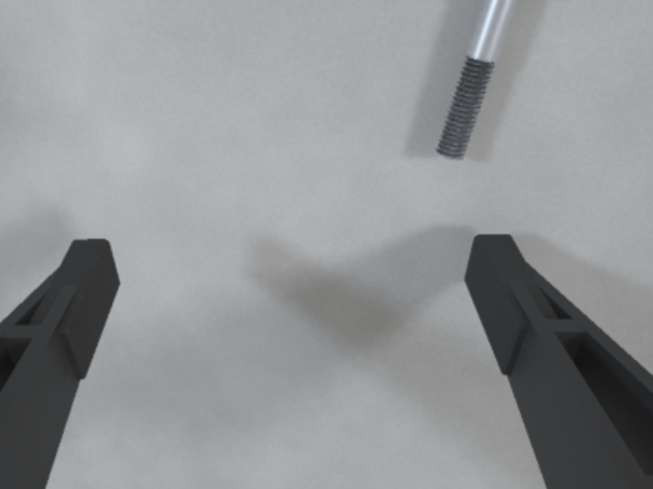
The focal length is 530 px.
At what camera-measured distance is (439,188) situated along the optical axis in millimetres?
117

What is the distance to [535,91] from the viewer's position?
0.342ft

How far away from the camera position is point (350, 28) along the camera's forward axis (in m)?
0.107

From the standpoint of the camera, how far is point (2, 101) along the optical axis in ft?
0.436

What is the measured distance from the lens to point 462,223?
11.9 centimetres

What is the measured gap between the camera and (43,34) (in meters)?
0.122

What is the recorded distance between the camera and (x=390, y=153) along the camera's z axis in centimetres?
11.6

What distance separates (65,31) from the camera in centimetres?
12.1
